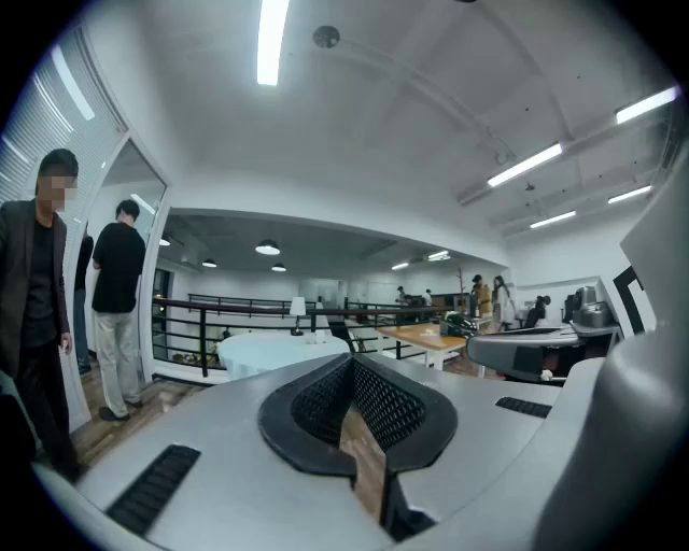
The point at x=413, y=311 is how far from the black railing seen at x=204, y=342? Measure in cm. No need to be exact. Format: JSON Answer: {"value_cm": 291}
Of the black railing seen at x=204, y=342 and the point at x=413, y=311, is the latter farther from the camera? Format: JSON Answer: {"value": true}
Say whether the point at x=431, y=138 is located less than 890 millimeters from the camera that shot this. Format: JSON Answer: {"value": false}
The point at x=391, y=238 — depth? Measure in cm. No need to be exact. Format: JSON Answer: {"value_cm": 257}
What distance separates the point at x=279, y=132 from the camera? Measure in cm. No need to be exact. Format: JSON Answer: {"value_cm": 200}
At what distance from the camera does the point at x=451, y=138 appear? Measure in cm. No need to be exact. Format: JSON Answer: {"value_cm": 204}
